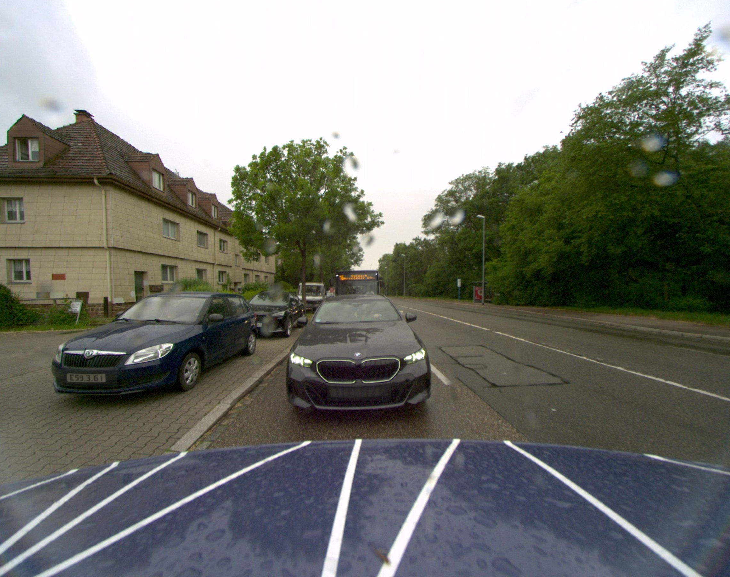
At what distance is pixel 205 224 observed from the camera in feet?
68.0

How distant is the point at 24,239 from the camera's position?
1234cm

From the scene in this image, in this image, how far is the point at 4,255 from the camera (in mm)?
12427

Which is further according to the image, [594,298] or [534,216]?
[534,216]

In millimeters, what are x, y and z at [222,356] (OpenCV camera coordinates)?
(-2632, 1258, 5264)

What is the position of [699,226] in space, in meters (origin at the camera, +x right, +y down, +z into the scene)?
(15.64, -2.90, 13.97)

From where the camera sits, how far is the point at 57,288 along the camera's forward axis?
496 inches

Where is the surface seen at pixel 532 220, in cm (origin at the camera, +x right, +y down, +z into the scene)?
(1503, -612, 2661)

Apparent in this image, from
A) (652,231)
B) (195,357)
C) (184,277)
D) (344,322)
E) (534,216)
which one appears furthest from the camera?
(534,216)

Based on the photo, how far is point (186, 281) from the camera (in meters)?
16.7

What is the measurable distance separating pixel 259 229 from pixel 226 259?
12683 millimetres

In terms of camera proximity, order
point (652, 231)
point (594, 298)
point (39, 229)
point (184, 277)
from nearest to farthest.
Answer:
1. point (39, 229)
2. point (652, 231)
3. point (184, 277)
4. point (594, 298)

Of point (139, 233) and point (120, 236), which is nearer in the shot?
point (120, 236)

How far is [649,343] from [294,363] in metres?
11.2

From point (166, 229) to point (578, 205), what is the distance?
2434 cm

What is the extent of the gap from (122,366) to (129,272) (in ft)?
44.0

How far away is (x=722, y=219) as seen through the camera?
44.3 ft

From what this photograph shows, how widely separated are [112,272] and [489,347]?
15.7m

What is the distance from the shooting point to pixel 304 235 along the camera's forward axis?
1302 cm

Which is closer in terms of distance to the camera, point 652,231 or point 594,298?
point 652,231

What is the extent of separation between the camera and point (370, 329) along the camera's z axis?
4907mm

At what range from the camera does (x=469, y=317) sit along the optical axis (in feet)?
54.7

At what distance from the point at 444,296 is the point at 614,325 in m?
42.5
